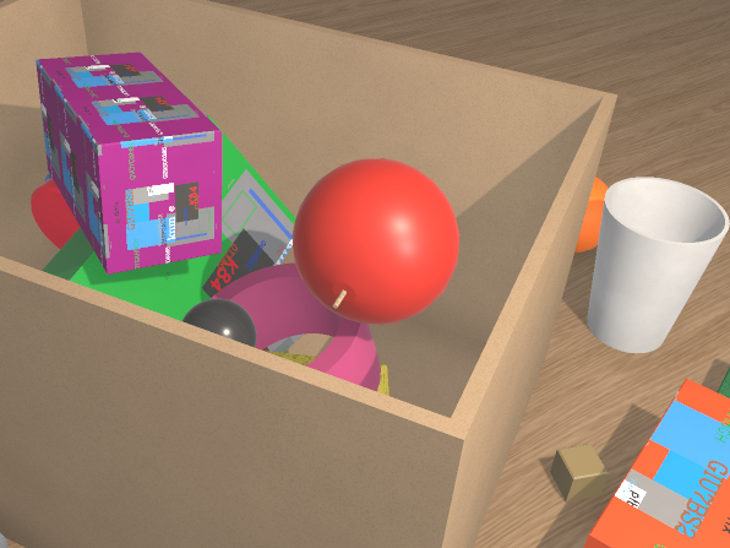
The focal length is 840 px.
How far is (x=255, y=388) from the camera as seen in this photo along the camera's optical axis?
0.316m

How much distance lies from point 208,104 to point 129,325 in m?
0.336

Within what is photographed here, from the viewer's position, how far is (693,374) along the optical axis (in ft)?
2.099

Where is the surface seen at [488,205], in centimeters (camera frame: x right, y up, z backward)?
(8.5, 4.7, -57.8)

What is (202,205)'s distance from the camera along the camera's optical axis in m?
0.436

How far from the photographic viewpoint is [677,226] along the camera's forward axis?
2.131 ft

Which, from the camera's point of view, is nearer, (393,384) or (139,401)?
(139,401)

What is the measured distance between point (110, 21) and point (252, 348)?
0.402 meters

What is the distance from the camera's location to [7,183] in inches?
23.88

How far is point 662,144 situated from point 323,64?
0.504 metres

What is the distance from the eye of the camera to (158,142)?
406 millimetres

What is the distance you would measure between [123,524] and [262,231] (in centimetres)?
20.4

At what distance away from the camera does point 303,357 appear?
20.85 inches

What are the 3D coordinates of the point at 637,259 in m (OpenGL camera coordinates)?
(0.192, 0.010, -0.594)

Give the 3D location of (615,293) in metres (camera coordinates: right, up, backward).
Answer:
(0.186, -0.015, -0.625)

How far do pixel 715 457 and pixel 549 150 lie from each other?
211mm

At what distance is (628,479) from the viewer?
47.4 centimetres

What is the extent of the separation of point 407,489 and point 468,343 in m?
0.340

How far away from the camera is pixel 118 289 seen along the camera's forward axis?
455 millimetres
